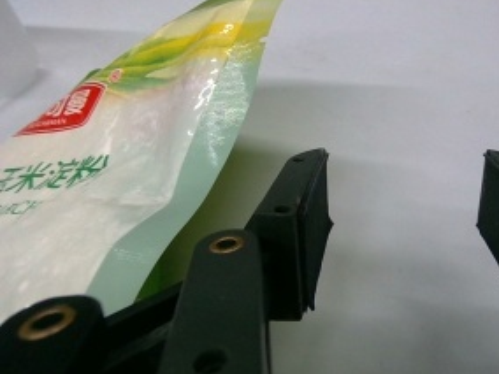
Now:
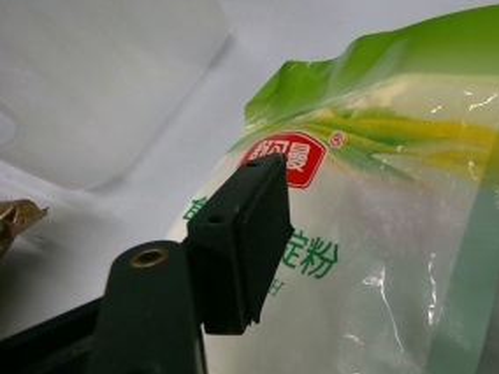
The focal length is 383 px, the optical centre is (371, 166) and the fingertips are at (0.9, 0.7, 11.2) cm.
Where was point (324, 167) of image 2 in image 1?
[102, 101]
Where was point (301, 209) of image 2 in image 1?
[76, 143]
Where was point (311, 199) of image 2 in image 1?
[88, 130]
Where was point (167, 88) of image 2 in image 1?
out of view
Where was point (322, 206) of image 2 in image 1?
[98, 132]
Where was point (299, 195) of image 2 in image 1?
[76, 133]
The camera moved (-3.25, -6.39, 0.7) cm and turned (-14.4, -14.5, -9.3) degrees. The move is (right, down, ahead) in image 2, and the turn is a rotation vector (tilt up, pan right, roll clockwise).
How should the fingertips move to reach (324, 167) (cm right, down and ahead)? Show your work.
Match in image 1: (102, 101)
Lens distortion: small
Without the rotation = (102, 101) rotated by (14.4, 14.5, 9.3) degrees = (232, -23)
Parallax in y = -23 - 167 = -190 px
Pixels from centre = -23 - 166 = -189 px
Depth = (focal length × move down - pixels from centre × move ahead) / parallax = (383 × (-6.39) - (-189) × 0.7) / (-190) = (-2447.37 - (-132.3)) / (-190) = -2315.07 / (-190) = 12.2 cm
Right of the camera = (x - centre x) × depth / focal length = (324 - 371) × 12.2 / 383 = -1.5 cm
Down from the camera = (y - centre y) × depth / focal length = (167 - 166) × 12.2 / 383 = 0.0 cm
Offset = (right, down, depth) - fingertips = (-1.5, 0.0, 12.2) - (0.9, 0.7, 11.2) = (-2.4, -0.7, 1.0) cm
Would the fingertips close on that exact spot? maybe
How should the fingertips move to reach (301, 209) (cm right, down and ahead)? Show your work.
Match in image 1: (76, 143)
Lens distortion: small
Without the rotation = (76, 143) rotated by (14.4, 14.5, 9.3) degrees = (210, 16)
Parallax in y = 16 - 209 = -193 px
Pixels from centre = 16 - 166 = -150 px
Depth = (focal length × move down - pixels from centre × move ahead) / parallax = (383 × (-6.39) - (-150) × 0.7) / (-193) = (-2447.37 - (-105)) / (-193) = -2342.37 / (-193) = 12.1 cm
Right of the camera = (x - centre x) × depth / focal length = (301 - 371) × 12.1 / 383 = -2.2 cm
Down from the camera = (y - centre y) × depth / focal length = (209 - 166) × 12.1 / 383 = 1.4 cm
Offset = (right, down, depth) - fingertips = (-2.2, 1.4, 12.1) - (0.9, 0.7, 11.2) = (-3.1, 0.7, 0.9) cm
Would the fingertips close on that exact spot? maybe
